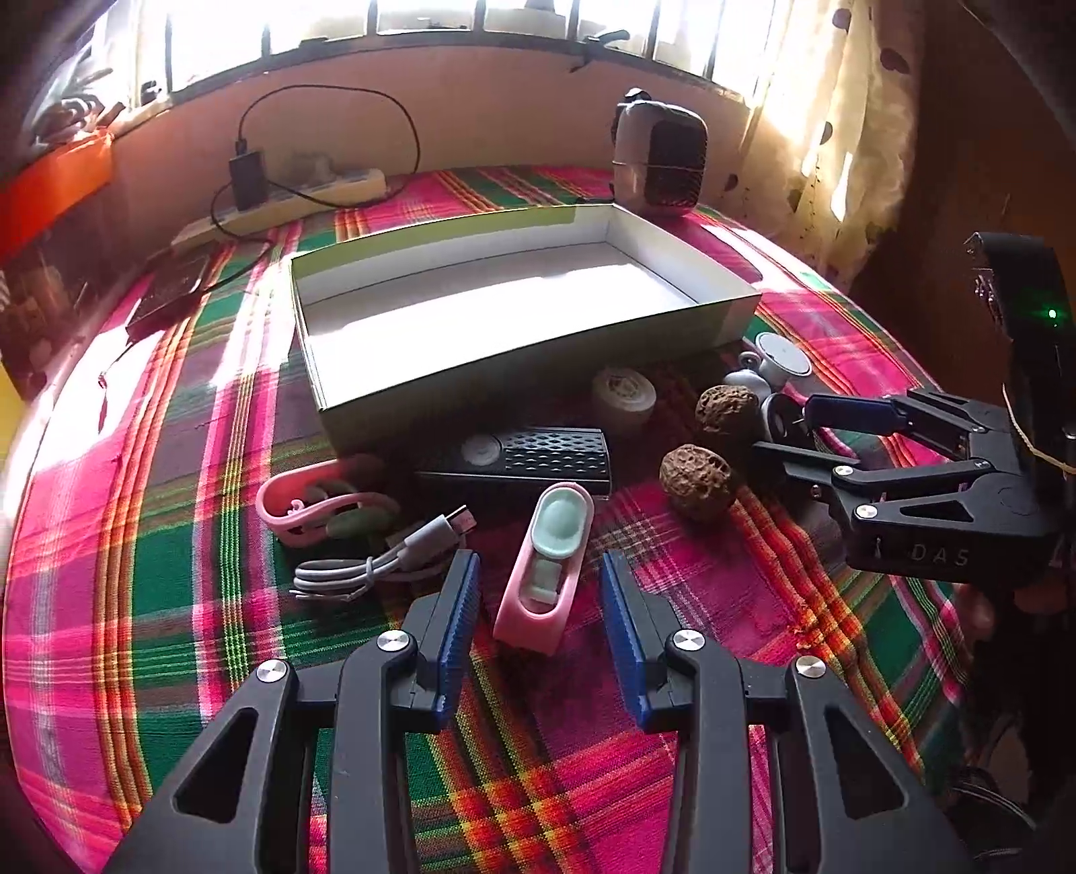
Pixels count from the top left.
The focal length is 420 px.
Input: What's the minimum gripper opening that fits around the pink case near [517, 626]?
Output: Approximately 1.7 centimetres.
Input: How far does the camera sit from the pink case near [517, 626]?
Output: It's about 10.0 centimetres away.
